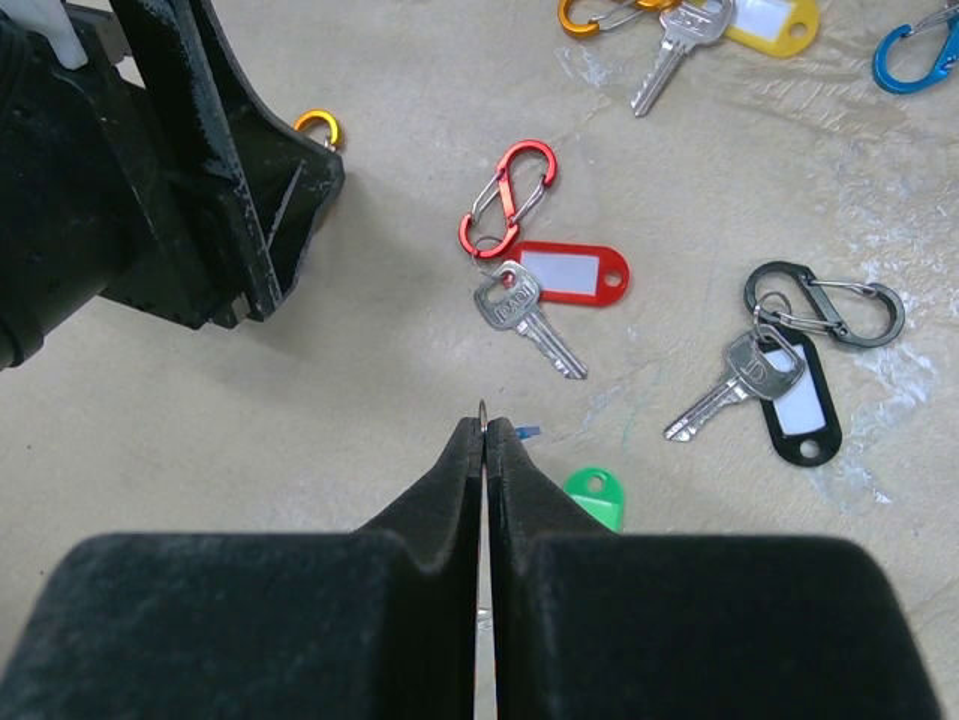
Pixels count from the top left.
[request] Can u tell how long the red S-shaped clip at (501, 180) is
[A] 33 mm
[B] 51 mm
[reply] [B] 51 mm
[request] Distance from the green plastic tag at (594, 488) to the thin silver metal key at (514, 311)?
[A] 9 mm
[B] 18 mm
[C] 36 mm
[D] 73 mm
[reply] [D] 73 mm
